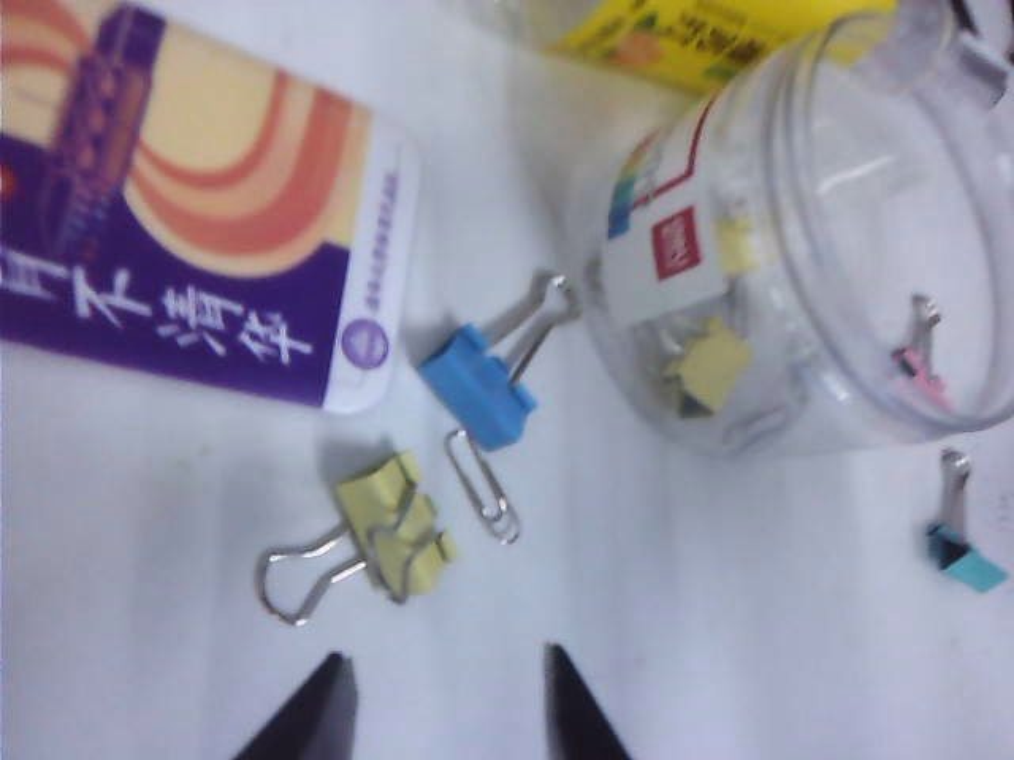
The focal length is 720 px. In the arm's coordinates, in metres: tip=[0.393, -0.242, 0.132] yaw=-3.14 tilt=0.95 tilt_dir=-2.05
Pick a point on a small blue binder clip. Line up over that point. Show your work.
Small blue binder clip: pixel (477, 387)
Where the gripper would land: (319, 646)
Gap right in the picture ≈ 0.024 m
Gap up in the picture ≈ 0.053 m
Picture right, in the arm's axes = (cos(yaw), sin(yaw)) = (cos(-3.14), sin(-3.14)) = (-1.000, -0.002)
Picture up, in the arm's axes = (-sin(yaw), cos(yaw)) = (0.002, -1.000)
Move = gap right × picture right + gap up × picture up = 0.024 × (-1.000, -0.002) + 0.053 × (0.002, -1.000) = (-0.024, -0.053) m
Goal = tip + move = (0.393, -0.242) + (-0.024, -0.053) = (0.369, -0.295) m
Length of the move = √((-0.024)² + (-0.053)²) = 0.058 m
Lined up before the move (within 0.02 m)? 0.058 ≥ 0.02, so no
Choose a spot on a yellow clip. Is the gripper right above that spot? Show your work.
Yellow clip: pixel (702, 379)
Where the gripper would land: (319, 646)
Gap right in the picture ≈ 0.077 m
Gap up in the picture ≈ 0.061 m
Picture right, in the arm's axes = (cos(yaw), sin(yaw)) = (cos(-3.14), sin(-3.14)) = (-1.000, -0.002)
Picture up, in the arm's axes = (-sin(yaw), cos(yaw)) = (0.002, -1.000)
Move = gap right × picture right + gap up × picture up = 0.077 × (-1.000, -0.002) + 0.061 × (0.002, -1.000) = (-0.077, -0.061) m
Goal = tip + move = (0.393, -0.242) + (-0.077, -0.061) = (0.316, -0.303) m
Length of the move = √((-0.077)² + (-0.061)²) = 0.098 m
Lined up (within 0.02 m)? 0.098 ≥ 0.02, so no
